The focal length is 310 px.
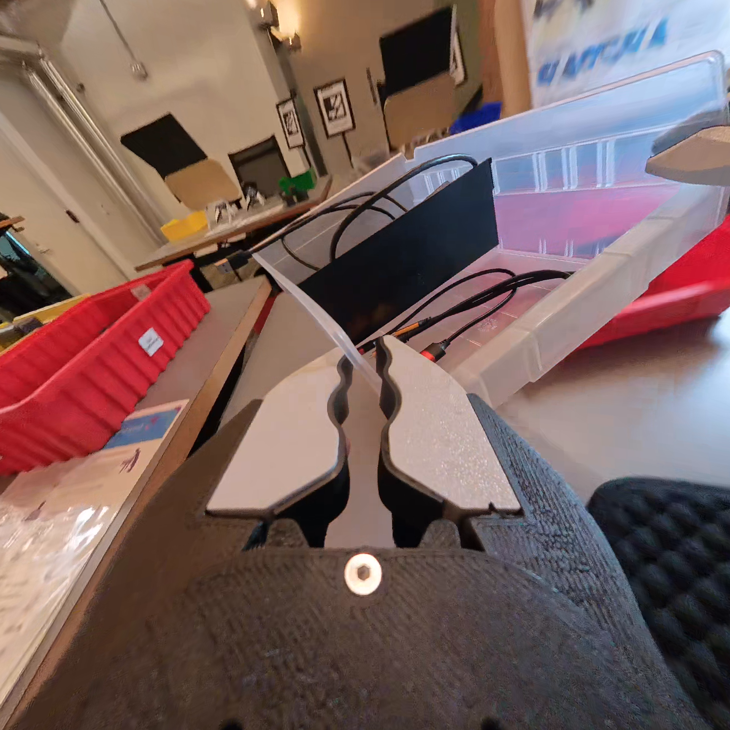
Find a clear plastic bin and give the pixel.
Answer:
(553, 332)

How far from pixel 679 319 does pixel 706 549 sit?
0.782ft

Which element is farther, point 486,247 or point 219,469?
point 486,247

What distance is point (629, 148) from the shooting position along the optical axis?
17.4 centimetres

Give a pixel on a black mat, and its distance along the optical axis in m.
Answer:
(671, 573), 0.179 m

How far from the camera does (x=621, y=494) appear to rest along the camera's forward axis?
215 millimetres

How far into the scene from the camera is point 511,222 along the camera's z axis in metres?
0.26

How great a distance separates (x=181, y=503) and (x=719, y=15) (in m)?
0.81

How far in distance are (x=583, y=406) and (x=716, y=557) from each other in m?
0.14

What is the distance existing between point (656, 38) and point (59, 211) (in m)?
5.68

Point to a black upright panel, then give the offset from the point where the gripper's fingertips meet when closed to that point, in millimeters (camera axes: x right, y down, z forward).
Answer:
[414, 253], offset (40, -80, 99)

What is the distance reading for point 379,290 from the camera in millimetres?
243

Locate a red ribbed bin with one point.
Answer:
[79, 355]

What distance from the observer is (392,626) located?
4.4 centimetres

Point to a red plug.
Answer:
[434, 351]

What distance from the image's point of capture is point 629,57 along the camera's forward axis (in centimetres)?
44.4

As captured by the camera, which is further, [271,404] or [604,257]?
[604,257]

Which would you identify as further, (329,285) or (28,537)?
(28,537)

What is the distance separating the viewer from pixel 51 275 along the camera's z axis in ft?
14.44

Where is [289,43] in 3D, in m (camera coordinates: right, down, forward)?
(-1.007, -4.272, 4.065)

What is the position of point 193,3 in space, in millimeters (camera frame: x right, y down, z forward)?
(-1767, -3724, 3153)

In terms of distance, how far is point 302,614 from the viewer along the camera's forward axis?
45mm
